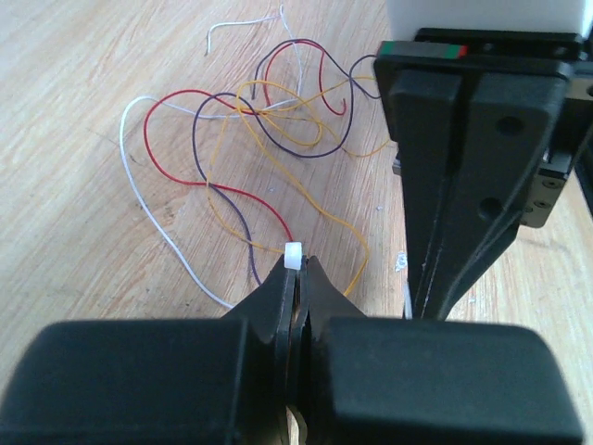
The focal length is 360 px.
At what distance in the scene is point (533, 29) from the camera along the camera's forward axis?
4.29 inches

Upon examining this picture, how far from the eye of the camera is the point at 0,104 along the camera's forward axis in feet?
0.928

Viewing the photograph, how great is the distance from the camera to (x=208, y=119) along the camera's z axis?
0.309 metres

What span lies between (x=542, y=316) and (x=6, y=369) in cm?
32.1

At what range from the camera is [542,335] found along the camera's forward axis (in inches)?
9.32

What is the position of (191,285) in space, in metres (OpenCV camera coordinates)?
(-0.065, 0.038, 0.222)

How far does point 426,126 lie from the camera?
0.404ft

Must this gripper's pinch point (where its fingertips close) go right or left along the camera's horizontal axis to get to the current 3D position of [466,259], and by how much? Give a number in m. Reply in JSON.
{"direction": "right", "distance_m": 0.072}

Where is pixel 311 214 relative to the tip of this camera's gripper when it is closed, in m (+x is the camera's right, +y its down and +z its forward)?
(0.017, -0.024, 0.117)

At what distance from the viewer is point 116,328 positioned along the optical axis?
0.034 metres

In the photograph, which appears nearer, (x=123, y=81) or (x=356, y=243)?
(x=356, y=243)

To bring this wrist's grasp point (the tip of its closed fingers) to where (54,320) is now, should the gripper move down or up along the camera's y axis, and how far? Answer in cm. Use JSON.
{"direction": "down", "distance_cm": 3.6}

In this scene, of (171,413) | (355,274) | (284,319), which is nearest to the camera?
(171,413)

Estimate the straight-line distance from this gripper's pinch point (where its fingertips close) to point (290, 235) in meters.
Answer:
0.104

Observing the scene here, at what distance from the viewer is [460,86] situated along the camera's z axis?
4.44 inches

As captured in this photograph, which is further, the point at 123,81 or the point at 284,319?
the point at 123,81

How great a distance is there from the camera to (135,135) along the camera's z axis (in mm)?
286

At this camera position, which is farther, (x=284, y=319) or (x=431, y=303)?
(x=431, y=303)

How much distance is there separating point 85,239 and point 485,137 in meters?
0.228

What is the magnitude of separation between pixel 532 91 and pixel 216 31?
369 mm

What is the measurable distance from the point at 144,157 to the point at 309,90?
171 millimetres

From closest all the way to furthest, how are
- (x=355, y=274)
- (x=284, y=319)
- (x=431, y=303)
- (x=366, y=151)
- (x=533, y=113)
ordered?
(x=284, y=319), (x=533, y=113), (x=431, y=303), (x=355, y=274), (x=366, y=151)

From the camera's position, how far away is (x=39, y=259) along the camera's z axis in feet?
0.710

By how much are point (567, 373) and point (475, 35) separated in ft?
0.717

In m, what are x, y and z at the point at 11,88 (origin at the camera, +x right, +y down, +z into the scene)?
(-0.234, -0.111, 0.295)

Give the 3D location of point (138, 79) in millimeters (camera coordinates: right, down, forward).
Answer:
(-143, -130, 325)

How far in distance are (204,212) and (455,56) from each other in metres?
0.186
